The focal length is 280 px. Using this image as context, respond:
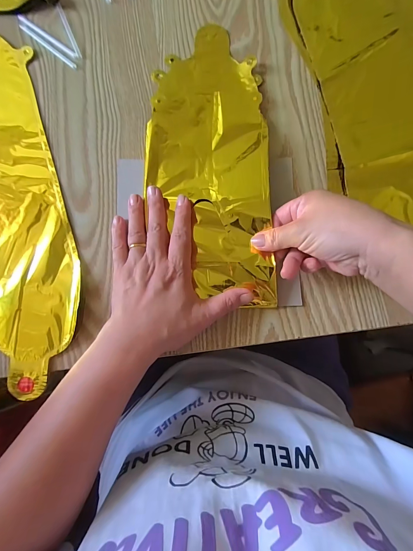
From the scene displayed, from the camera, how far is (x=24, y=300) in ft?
0.955

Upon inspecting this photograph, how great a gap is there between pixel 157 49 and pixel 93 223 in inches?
8.71

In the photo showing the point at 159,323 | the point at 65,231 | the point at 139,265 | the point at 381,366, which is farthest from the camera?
the point at 381,366

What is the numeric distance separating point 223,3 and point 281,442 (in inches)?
19.96

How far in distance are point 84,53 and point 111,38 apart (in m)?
0.037

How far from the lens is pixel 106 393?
0.748 feet

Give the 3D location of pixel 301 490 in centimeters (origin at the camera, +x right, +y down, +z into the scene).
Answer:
(6.7, 15.2, 19.7)

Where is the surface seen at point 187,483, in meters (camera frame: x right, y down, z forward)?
(-0.014, 0.158, 0.212)

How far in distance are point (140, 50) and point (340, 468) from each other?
1.645 feet

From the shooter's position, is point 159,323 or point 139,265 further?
point 139,265

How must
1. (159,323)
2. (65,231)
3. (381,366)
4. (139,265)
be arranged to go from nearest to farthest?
(159,323), (139,265), (65,231), (381,366)

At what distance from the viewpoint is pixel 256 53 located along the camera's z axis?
1.073 ft

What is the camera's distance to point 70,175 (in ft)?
1.018

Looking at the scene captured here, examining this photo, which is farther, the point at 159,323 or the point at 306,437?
the point at 306,437

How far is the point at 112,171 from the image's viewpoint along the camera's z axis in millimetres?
310

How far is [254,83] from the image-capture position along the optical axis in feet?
1.032

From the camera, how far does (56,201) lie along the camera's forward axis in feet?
1.001

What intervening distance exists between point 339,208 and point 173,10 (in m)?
0.324

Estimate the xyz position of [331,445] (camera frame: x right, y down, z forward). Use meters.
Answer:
(0.129, 0.176, 0.289)

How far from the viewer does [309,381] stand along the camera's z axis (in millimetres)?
415

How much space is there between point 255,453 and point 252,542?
0.106 metres

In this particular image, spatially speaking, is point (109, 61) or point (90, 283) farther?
point (109, 61)

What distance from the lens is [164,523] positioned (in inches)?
7.21
